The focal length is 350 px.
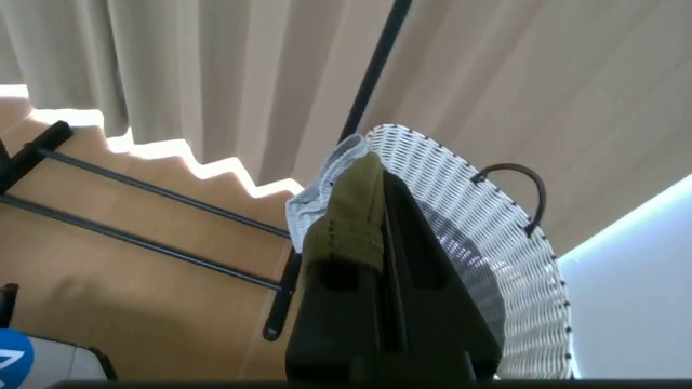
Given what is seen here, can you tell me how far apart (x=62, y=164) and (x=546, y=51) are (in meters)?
1.154

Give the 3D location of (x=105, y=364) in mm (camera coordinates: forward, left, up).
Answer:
(527, 359, -258)

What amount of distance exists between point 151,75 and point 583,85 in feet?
3.155

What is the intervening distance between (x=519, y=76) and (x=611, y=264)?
23.61 inches

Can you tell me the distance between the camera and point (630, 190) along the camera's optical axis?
0.859 metres

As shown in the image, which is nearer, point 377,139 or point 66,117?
point 377,139

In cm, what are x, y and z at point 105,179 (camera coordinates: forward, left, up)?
(92.0, 62.5, 3.9)

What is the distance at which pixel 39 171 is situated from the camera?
2.880 ft

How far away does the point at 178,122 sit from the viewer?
3.207 ft

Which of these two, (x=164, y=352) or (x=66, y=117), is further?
(x=66, y=117)

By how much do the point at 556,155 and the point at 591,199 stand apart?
0.659 ft

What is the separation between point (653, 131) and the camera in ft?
2.409

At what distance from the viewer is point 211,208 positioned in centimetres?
96.5

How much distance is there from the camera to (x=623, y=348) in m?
0.823

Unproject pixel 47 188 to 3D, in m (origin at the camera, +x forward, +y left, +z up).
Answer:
(0.860, 0.731, 0.015)

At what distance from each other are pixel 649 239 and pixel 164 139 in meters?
1.301

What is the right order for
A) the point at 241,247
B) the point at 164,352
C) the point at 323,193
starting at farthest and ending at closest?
the point at 241,247
the point at 164,352
the point at 323,193

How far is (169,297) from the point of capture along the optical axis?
2.623ft

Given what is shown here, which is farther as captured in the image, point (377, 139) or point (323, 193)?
point (377, 139)

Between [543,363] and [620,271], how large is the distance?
55.4 centimetres

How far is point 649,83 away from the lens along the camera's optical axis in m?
0.663

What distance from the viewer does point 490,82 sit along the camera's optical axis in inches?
27.92

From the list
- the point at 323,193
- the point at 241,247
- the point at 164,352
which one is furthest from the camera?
the point at 241,247
